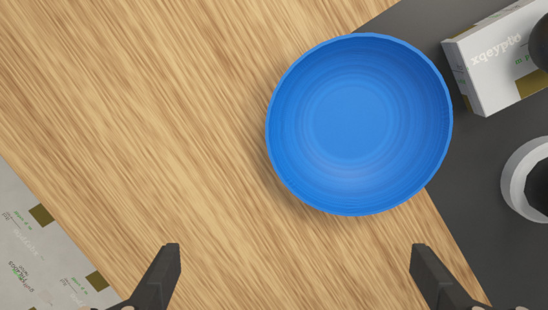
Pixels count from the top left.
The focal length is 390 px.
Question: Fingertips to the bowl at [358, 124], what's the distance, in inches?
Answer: About 9.1 in

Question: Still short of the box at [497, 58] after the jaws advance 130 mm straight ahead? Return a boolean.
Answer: True

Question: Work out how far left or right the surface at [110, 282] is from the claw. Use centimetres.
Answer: 19.6 cm to the left

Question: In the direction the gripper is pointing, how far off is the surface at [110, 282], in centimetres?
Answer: About 21.9 cm

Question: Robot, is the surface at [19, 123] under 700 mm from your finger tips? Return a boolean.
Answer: True

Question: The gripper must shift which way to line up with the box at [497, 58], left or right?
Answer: Right

